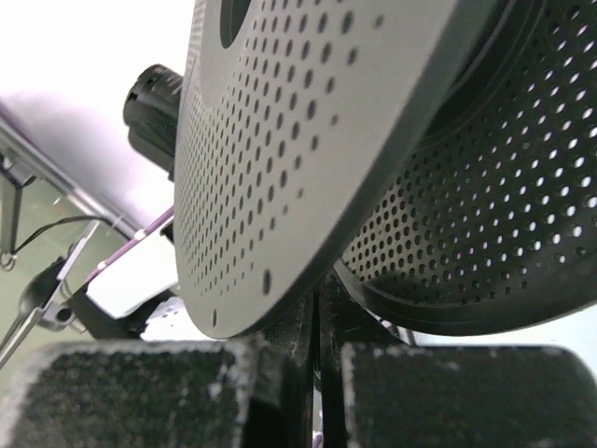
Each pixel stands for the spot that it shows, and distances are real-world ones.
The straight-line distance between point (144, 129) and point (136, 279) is 0.188 metres.
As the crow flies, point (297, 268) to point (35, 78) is 0.726 metres.
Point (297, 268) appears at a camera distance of 0.065 metres.
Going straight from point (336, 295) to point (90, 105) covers 0.656 metres.
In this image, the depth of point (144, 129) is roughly 0.302 metres.
